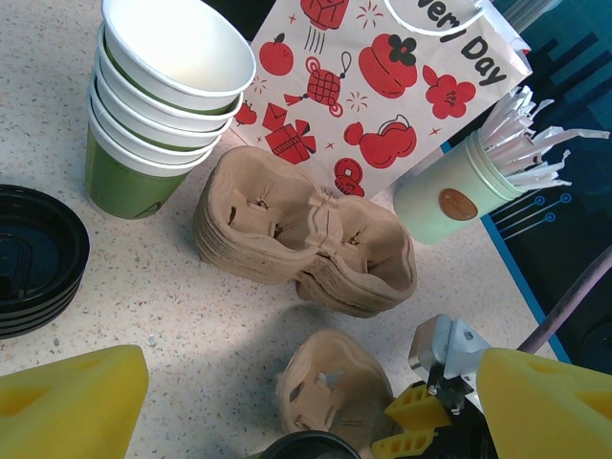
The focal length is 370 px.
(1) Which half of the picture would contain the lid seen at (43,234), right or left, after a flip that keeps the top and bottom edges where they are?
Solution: right
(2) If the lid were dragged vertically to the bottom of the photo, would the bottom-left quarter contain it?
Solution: yes
